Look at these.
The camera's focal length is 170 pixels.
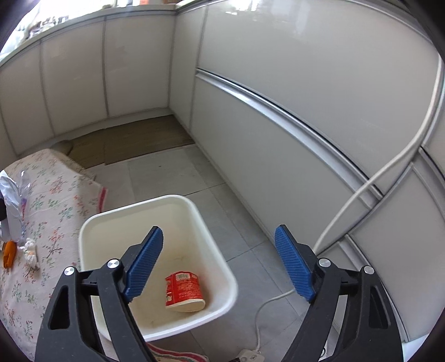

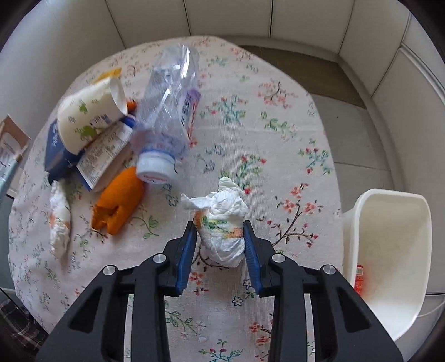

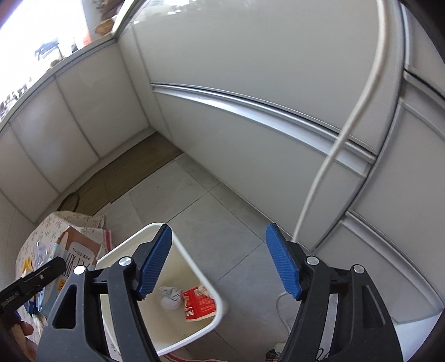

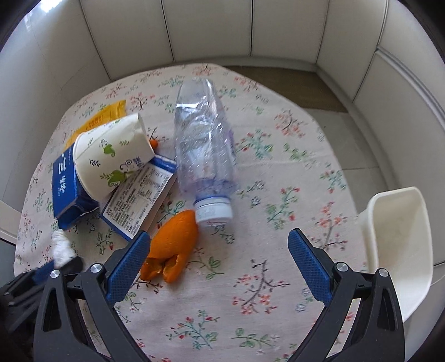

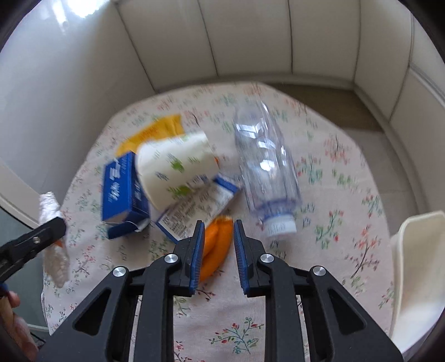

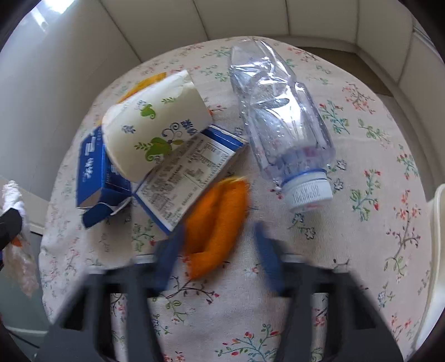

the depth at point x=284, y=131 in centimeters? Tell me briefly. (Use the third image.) 23.3 centimeters, roughly.
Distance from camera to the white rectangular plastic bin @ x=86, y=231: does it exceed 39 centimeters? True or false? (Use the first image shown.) false
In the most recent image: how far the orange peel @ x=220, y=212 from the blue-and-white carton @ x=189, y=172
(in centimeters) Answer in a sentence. My estimate is 4.1 centimeters.
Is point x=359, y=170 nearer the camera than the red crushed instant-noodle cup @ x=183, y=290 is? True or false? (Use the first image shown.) true
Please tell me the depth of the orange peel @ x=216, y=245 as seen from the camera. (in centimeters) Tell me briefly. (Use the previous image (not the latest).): About 16.6 centimeters from the camera.
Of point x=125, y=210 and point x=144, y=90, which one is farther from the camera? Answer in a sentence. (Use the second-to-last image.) Point x=144, y=90 is deeper.
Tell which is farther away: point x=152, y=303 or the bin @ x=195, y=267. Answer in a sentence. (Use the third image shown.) Point x=152, y=303 is the farther one.
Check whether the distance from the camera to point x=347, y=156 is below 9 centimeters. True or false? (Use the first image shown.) false
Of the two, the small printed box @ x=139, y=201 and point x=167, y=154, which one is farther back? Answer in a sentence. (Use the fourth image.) Point x=167, y=154 is more distant.
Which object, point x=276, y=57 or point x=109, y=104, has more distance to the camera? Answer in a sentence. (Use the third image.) My answer is point x=109, y=104.
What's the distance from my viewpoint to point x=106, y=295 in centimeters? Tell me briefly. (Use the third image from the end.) 4.9 centimeters from the camera.
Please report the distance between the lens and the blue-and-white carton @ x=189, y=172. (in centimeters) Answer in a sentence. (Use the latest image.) I'd estimate 13.6 centimeters.
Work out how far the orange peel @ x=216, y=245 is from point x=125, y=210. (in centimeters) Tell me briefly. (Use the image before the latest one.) Roughly 11.6 centimeters.
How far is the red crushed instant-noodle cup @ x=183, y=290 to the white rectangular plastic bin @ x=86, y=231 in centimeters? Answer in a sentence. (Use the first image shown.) It's about 24.7 centimeters.
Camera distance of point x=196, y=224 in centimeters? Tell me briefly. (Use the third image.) 59.6 centimeters.
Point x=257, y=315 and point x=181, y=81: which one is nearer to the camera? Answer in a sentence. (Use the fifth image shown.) Pretty sure it's point x=257, y=315.
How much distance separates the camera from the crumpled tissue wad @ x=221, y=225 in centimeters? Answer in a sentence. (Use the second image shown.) That's 10.4 centimeters.
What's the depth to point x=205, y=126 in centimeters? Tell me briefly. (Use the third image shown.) 43.6 centimeters.
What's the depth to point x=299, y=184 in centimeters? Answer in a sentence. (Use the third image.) It's roughly 27.8 centimeters from the lens.
